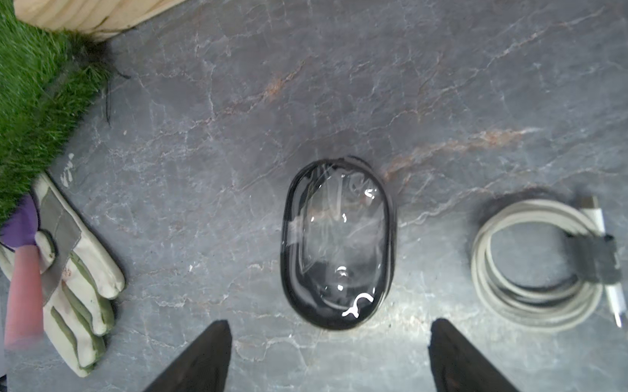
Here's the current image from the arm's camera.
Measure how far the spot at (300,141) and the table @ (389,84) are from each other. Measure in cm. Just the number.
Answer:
7.7
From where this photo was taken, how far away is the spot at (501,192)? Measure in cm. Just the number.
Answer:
16.3
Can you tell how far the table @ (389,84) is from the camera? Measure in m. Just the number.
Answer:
0.180
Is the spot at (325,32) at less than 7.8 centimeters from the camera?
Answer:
nope
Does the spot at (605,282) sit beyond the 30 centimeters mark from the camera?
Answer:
nope
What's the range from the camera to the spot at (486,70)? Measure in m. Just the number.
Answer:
0.160
